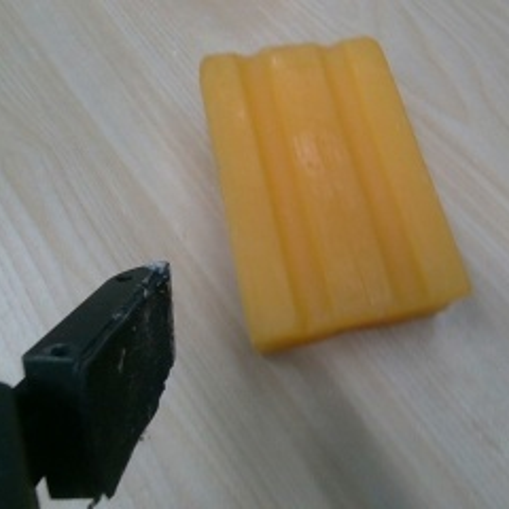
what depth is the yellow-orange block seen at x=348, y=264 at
14.6 cm
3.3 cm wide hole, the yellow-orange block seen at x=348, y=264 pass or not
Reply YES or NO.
NO
